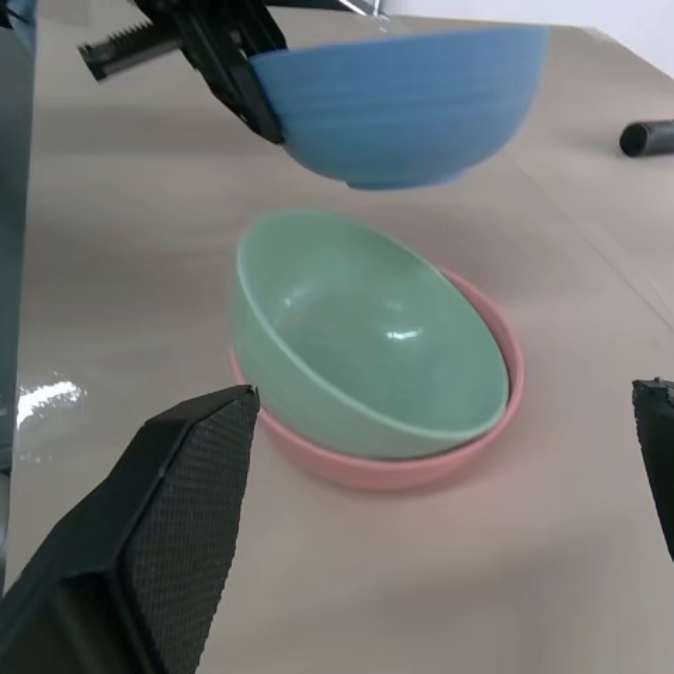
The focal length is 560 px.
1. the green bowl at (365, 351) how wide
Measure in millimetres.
The green bowl at (365, 351) has a width of 116 mm.
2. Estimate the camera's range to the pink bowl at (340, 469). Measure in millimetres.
The estimated depth of the pink bowl at (340, 469) from the camera is 223 mm.
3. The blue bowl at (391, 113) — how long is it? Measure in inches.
Measured along its longest side, the blue bowl at (391, 113) is about 4.0 in.
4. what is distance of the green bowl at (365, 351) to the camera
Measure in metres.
Relative to the camera, the green bowl at (365, 351) sits at a depth of 0.287 m.
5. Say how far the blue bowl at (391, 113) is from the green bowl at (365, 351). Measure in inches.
The estimated distance from the green bowl at (365, 351) to the blue bowl at (391, 113) is 4.9 in.
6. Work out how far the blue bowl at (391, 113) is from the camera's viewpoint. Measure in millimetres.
The z-distance from the camera to the blue bowl at (391, 113) is 199 mm.
